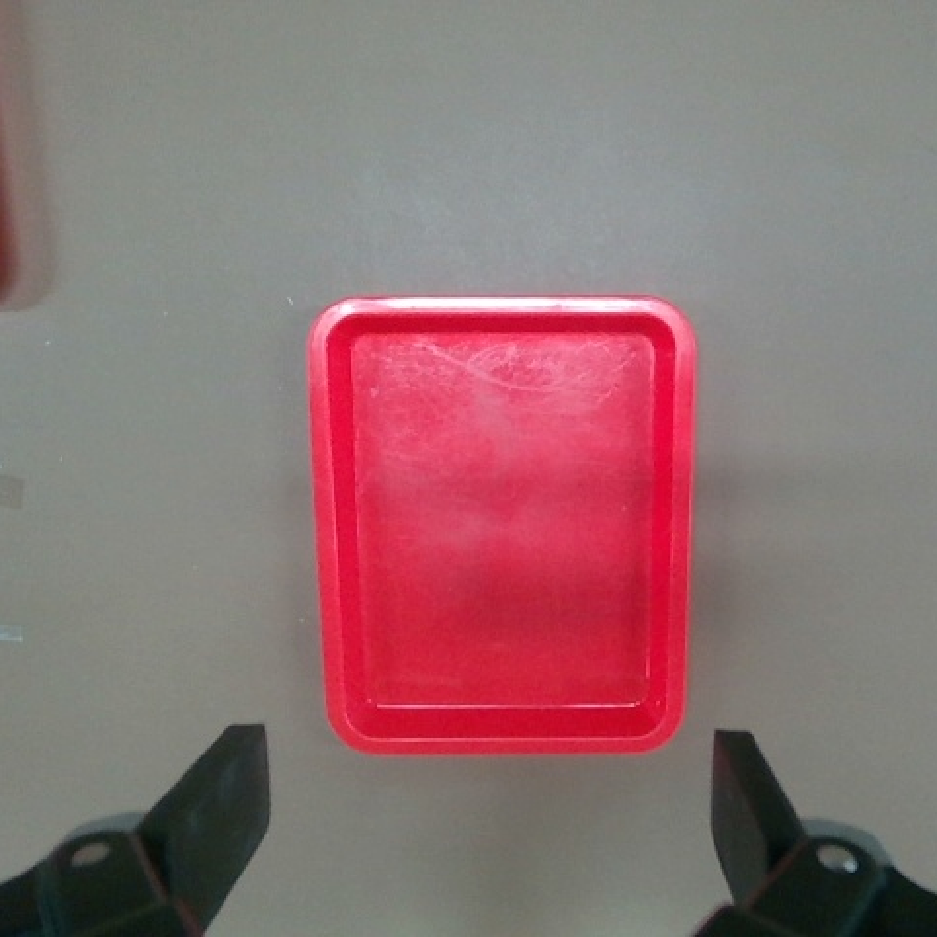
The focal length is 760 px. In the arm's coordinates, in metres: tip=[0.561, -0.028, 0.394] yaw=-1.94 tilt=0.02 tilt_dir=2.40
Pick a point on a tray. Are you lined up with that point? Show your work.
Tray: at (498, 725)
Going straight down, the gripper lands at: (530, 482)
Offset right in the image ≈ -0.028 m
Offset up in the image ≈ -0.185 m
Image right, in the arm's axes = (cos(yaw), sin(yaw)) = (cos(-1.94), sin(-1.94)) = (-0.361, -0.933)
Image up, in the arm's axes = (-sin(yaw), cos(yaw)) = (0.933, -0.361)
Move = offset right · image right + offset up · image up = -0.028 · (-0.361, -0.933) + (-0.185) · (0.933, -0.361) = (-0.162, 0.093) m
New position = tip + move = (0.561, -0.028) + (-0.162, 0.093) = (0.399, 0.065) m
Distance to move = √((-0.162)² + 0.093²) = 0.187 m
Lined up (within 0.02 m)? 0.187 ≥ 0.02, so no
